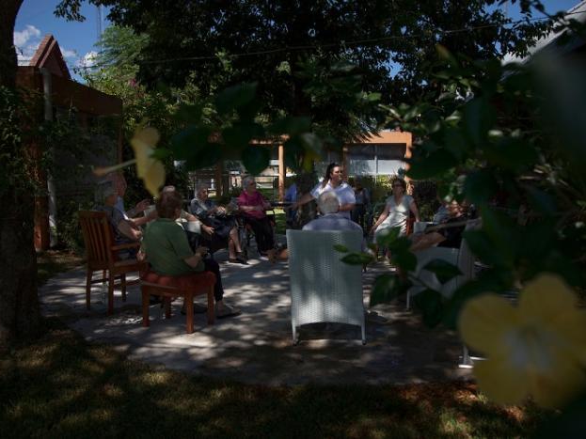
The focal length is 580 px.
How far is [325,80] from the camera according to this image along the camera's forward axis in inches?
54.6

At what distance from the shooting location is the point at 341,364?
3948mm

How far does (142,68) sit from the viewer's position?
10.4 meters

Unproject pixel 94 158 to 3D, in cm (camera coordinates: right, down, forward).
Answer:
(-326, -100, 954)

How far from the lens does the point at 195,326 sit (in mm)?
4876

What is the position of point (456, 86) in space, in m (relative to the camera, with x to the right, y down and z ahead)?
(0.43, -0.35, 1.52)

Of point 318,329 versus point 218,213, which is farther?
point 218,213

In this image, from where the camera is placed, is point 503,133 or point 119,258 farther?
point 119,258

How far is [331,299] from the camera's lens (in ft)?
14.2

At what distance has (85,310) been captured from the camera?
213 inches

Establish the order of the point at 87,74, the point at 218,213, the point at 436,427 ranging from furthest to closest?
the point at 87,74
the point at 218,213
the point at 436,427

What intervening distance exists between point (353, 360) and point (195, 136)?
11.6ft

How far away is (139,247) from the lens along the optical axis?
5939 millimetres

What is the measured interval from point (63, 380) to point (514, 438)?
2.61 meters

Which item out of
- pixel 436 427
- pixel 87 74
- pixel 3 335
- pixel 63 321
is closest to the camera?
pixel 436 427

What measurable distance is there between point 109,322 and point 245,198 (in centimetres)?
430

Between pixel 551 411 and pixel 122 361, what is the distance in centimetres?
394

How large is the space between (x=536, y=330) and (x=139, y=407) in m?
3.17

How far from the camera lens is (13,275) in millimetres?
4182

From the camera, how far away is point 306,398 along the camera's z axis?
3.34 m

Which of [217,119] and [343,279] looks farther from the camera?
[343,279]

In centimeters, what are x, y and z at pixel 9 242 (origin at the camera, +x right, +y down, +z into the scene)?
(-202, 16, 414)

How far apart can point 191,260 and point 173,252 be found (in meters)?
0.17
